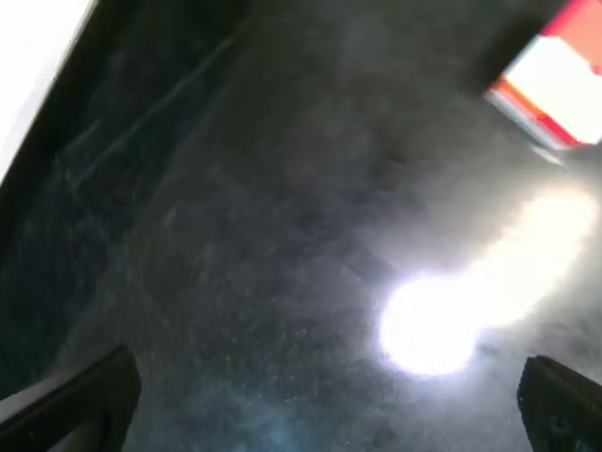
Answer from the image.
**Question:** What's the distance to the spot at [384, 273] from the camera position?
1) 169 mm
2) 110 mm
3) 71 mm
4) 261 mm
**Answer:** 4) 261 mm

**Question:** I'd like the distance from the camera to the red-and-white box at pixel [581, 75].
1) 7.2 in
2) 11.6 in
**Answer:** 1) 7.2 in

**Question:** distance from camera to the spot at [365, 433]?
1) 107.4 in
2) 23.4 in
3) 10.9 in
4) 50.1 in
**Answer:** 3) 10.9 in

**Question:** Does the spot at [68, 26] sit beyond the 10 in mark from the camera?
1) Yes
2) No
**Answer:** 2) No

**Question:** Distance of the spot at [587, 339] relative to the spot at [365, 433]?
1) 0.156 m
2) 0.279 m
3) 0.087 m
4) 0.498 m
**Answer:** 1) 0.156 m

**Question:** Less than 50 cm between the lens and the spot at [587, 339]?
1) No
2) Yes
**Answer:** 2) Yes

